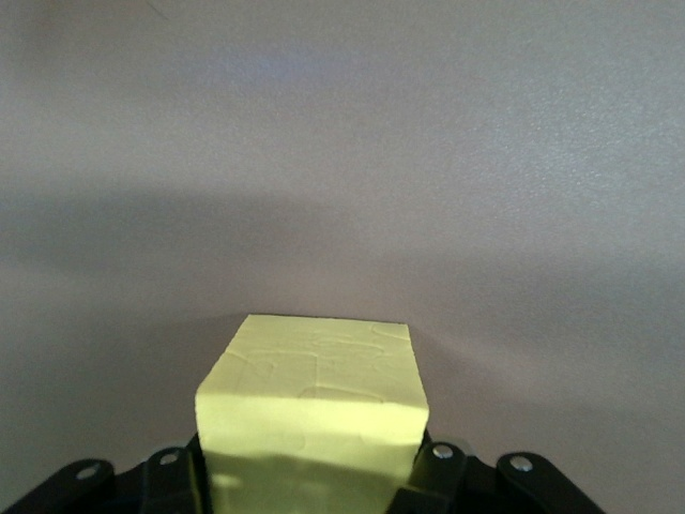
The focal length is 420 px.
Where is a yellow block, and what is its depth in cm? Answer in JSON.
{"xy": [313, 407], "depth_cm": 10.9}
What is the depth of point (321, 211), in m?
0.16
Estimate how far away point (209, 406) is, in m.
0.11
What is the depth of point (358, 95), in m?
0.15
